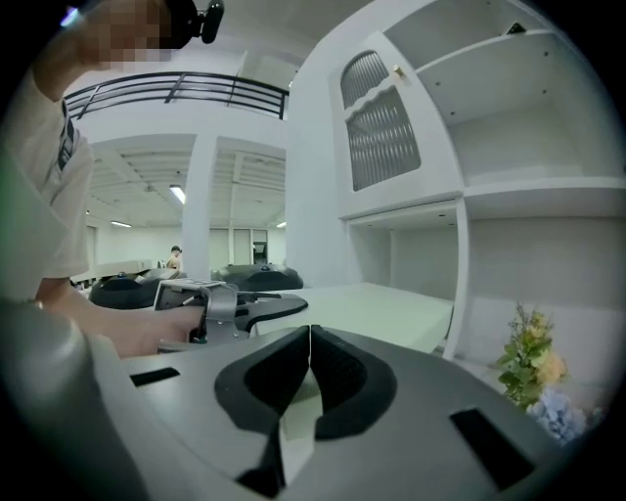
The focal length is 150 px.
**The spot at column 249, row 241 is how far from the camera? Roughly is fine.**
~14 feet.

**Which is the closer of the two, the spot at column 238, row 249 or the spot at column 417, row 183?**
The spot at column 417, row 183.

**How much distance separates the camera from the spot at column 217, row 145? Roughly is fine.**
~4 feet.

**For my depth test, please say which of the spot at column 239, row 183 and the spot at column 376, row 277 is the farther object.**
The spot at column 239, row 183.

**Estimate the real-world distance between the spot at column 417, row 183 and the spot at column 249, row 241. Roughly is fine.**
~15 feet.

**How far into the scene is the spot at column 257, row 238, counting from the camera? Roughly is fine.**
~14 feet.

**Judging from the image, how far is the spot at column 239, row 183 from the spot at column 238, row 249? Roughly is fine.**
~8 feet.

